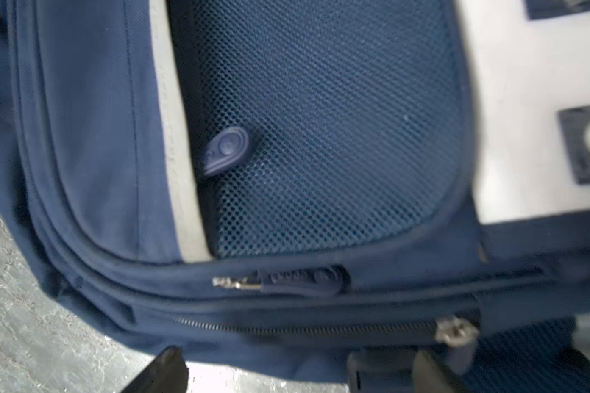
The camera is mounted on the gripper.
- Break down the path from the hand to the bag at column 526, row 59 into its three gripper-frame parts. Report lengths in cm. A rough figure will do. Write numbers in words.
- right: eight centimetres, up: eight centimetres and forward: four centimetres
